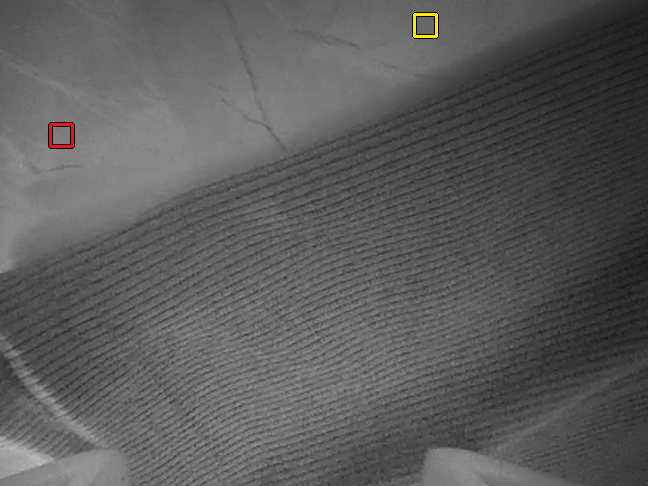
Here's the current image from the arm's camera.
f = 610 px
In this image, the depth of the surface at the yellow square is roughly 3.8 inches.
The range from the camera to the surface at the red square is 3.8 inches.
